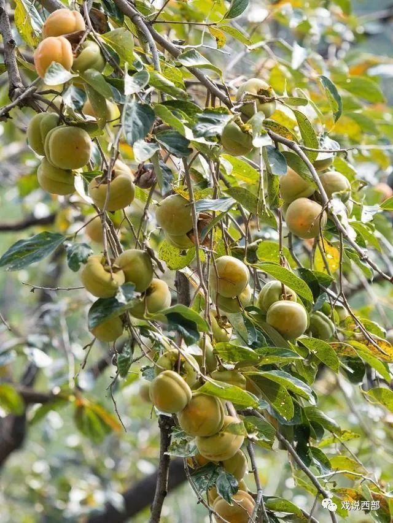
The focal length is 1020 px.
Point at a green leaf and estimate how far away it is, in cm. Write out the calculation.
Pixel: (287, 382)
Edge pixels: (246, 372), (314, 398)
Span in the image = √((314 − 246)² + (398 − 372)²) = 73 px
Physical span ≈ 9.0 cm
Distance from the camera = focal length × physical span / span in the image = 1020 × 9.0 / 73 = 125.8 cm
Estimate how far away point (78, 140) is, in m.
1.21
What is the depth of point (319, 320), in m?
1.42
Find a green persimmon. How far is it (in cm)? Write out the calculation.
Pixel: (221, 441)
Edge pixels: (201, 455), (243, 426)
Span in the image = √((243 − 201)² + (455 − 426)²) = 51 px
Physical span ≈ 6.0 cm
Distance from the camera = focal length × physical span / span in the image = 1020 × 6.0 / 51 = 120.0 cm
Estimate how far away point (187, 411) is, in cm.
116.8
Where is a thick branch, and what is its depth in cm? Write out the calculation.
Pixel: (161, 468)
Edge pixels: (156, 522), (166, 417)
Span in the image = √((166 − 156)² + (522 − 417)²) = 105 px
Physical span ≈ 13.9 cm
Distance from the camera = focal length × physical span / span in the image = 1020 × 13.9 / 105 = 135.0 cm
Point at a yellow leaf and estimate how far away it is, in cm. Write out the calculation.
Pixel: (328, 257)
Edge pixels: (322, 271), (332, 245)
Span in the image = √((332 − 322)² + (271 − 245)²) = 28 px
Physical span ≈ 4.4 cm
Distance from the camera = focal length × physical span / span in the image = 1020 × 4.4 / 28 = 160.3 cm
